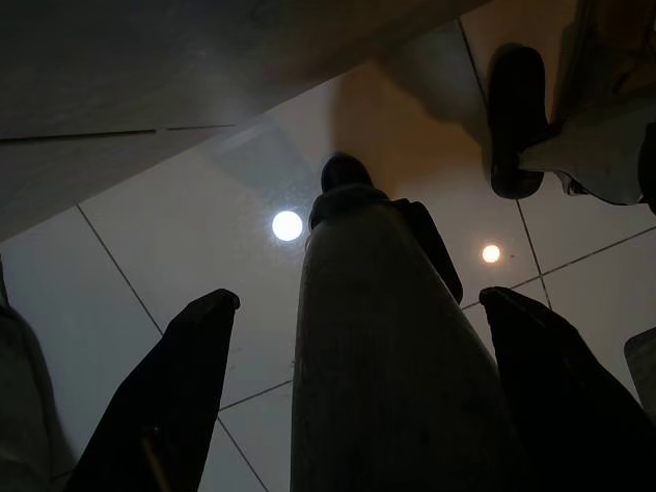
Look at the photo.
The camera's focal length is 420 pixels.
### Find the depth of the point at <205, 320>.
0.092 metres.

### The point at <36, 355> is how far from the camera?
0.615 metres.

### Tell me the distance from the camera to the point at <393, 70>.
0.516 metres.

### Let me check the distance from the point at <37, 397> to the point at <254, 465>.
0.352 metres.

